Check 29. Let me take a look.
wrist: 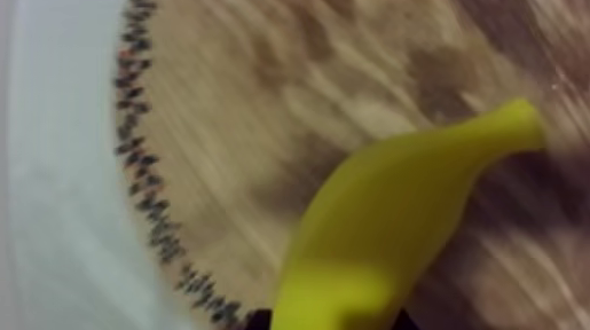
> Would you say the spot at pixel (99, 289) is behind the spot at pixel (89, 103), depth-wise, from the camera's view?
Yes.
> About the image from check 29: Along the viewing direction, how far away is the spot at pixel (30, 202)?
31.6 cm.
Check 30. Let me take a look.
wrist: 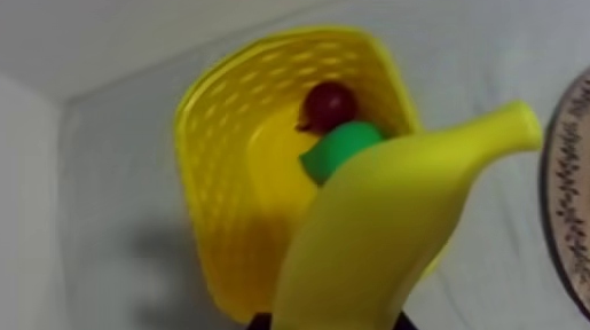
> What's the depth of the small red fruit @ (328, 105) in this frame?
41.5 cm.
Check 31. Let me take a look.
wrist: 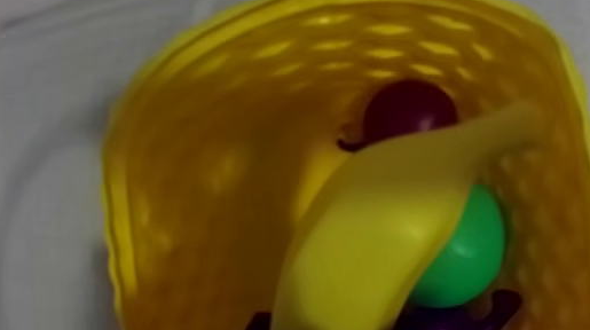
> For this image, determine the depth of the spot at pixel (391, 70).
21.9 cm.
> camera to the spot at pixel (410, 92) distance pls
22.2 cm.
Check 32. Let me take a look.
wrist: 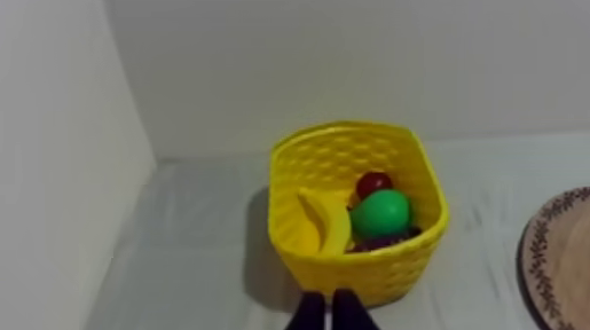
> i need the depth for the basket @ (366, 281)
42.2 cm.
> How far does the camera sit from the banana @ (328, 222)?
54.6 cm.
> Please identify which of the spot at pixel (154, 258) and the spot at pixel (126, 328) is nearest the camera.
The spot at pixel (126, 328).
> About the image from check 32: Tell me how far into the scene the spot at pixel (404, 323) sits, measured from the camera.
44.5 cm.
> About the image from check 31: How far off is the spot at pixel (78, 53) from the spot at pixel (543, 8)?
34.5 cm.
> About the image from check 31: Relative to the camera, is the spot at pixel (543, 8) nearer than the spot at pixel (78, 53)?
Yes.
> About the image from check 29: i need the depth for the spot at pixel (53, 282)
34.4 cm.
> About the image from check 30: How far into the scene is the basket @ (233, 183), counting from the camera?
40.8 cm.
